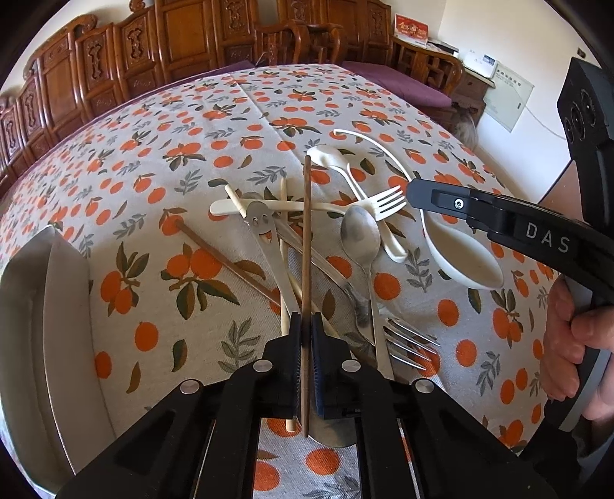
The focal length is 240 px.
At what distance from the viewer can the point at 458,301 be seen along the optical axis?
156 millimetres

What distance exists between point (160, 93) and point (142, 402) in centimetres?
60.2

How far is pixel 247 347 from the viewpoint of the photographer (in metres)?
0.133

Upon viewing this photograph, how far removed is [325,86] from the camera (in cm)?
36.0

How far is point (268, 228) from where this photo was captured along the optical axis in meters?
0.155

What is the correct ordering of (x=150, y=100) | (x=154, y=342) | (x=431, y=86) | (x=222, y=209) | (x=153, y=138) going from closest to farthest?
(x=154, y=342) → (x=222, y=209) → (x=153, y=138) → (x=150, y=100) → (x=431, y=86)

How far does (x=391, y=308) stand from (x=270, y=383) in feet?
0.352

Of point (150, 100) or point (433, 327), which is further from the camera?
point (150, 100)

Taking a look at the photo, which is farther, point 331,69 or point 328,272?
point 331,69

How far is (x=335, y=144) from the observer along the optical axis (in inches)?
9.67

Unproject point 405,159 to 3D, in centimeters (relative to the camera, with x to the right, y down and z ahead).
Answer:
(11.7, -12.0, 24.3)

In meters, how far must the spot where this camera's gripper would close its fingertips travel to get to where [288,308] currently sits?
0.014

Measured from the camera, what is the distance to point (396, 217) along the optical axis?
0.194 metres

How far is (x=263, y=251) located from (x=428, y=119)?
39.9cm

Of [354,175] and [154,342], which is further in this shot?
[354,175]

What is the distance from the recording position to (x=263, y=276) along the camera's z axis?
0.516 feet

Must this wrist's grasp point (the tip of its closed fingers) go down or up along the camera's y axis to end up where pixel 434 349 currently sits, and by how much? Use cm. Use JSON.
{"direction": "down", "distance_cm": 2.6}

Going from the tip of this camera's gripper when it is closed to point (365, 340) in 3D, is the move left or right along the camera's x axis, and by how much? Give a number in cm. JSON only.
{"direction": "right", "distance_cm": 3.7}

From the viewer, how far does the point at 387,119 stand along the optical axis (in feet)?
0.980

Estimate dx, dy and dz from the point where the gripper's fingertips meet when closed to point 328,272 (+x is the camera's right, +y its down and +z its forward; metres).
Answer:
(0.015, -0.027, 0.028)

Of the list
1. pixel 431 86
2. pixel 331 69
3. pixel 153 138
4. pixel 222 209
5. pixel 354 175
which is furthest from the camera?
pixel 431 86

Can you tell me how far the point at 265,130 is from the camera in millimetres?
253

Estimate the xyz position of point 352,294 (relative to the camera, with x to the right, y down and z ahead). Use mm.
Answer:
(31, 22, 155)

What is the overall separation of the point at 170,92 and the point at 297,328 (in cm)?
56.9

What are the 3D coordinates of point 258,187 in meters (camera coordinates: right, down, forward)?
(-0.043, -0.066, 0.200)

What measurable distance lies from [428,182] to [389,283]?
75 mm

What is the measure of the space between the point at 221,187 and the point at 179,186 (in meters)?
0.047
